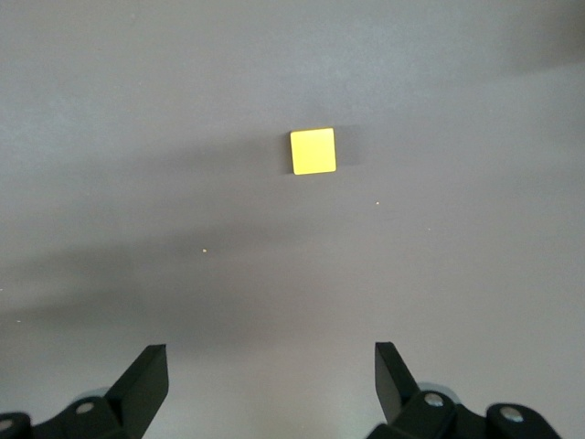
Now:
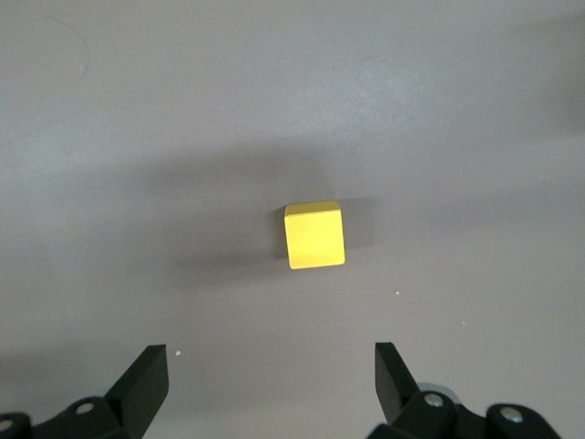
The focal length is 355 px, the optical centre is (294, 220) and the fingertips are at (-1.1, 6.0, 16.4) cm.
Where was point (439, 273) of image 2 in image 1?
[410, 186]
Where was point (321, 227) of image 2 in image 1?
[318, 140]
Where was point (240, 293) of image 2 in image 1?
[254, 200]
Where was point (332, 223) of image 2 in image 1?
[326, 138]
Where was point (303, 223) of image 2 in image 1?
[304, 137]
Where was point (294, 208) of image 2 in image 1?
[297, 130]
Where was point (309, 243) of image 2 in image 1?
[309, 153]
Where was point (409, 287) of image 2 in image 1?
[386, 198]
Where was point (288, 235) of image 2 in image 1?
[293, 147]
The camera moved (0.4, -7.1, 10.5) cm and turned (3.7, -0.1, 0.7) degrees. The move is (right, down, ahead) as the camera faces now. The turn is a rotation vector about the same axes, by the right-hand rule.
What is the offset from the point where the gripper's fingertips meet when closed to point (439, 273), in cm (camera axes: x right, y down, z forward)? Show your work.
In image 1: (410, 186)
Lens distortion: small
With the camera's turn undone = (410, 186) rotated by (-3.7, 0.1, -0.7) degrees = (410, 208)
Parallax in y = 208 - 273 = -65 px
Pixels from centre = 208 - 220 = -12 px
Depth = (focal length * move down - pixels from centre * move ahead) / parallax = (355 * (-7.1) - (-12) * 10.5) / (-65) = (-2520.5 - (-126)) / (-65) = -2394.5 / (-65) = 36.8 cm
Right of the camera = (x - centre x) * depth / focal length = (439 - 294) * 36.8 / 355 = 15.0 cm
Down from the camera = (y - centre y) * depth / focal length = (273 - 220) * 36.8 / 355 = 5.5 cm
From the fingertips = (right, down, depth) - fingertips = (15.0, 5.5, 36.8) - (-1.1, 6.0, 16.4) = (16.1, -0.5, 20.4) cm
Would closing now pinch that exact spot? no
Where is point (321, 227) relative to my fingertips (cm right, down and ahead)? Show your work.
In image 1: (318, 140)
Lens distortion: small
With the camera's turn undone = (318, 140) rotated by (-3.7, 0.1, -0.7) degrees = (317, 163)
Parallax in y = 163 - 227 = -64 px
Pixels from centre = 163 - 220 = -57 px
Depth = (focal length * move down - pixels from centre * move ahead) / parallax = (355 * (-7.1) - (-57) * 10.5) / (-64) = (-2520.5 - (-598.5)) / (-64) = -1922 / (-64) = 30.0 cm
Right of the camera = (x - centre x) * depth / focal length = (321 - 294) * 30.0 / 355 = 2.3 cm
Down from the camera = (y - centre y) * depth / focal length = (227 - 220) * 30.0 / 355 = 0.6 cm
From the fingertips = (right, down, depth) - fingertips = (2.3, 0.6, 30.0) - (-1.1, 6.0, 16.4) = (3.4, -5.4, 13.6) cm
Would closing now pinch that exact spot? no
